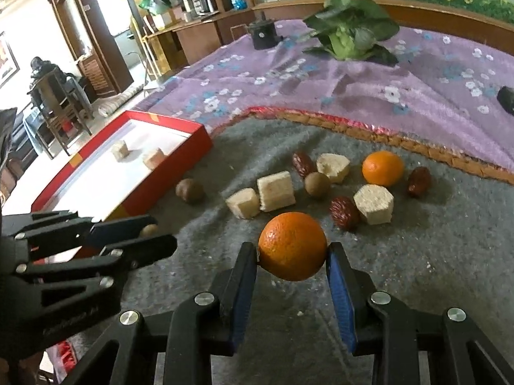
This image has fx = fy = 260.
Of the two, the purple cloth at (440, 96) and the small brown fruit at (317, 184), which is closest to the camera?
the small brown fruit
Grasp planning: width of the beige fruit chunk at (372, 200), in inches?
1.1 in
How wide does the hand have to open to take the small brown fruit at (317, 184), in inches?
0.8 in
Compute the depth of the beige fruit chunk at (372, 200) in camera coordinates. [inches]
7.1 in
